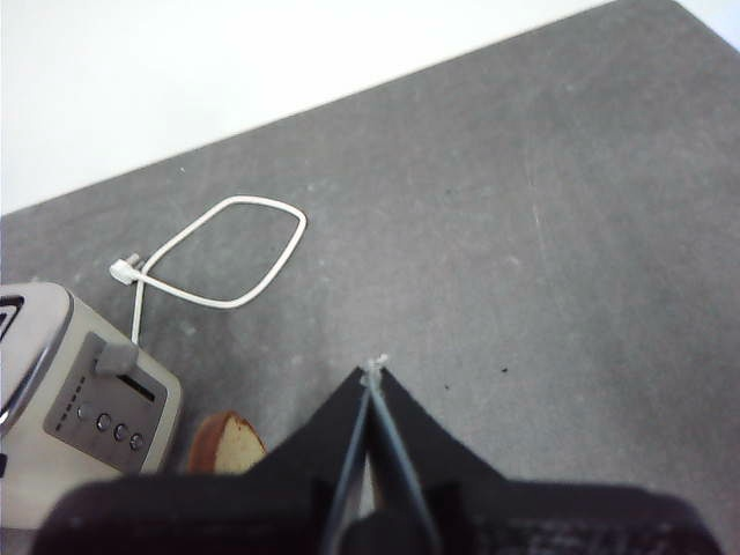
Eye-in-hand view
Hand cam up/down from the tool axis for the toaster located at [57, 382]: down
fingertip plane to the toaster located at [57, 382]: 20.9 cm
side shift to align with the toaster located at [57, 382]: 23.1 cm to the left
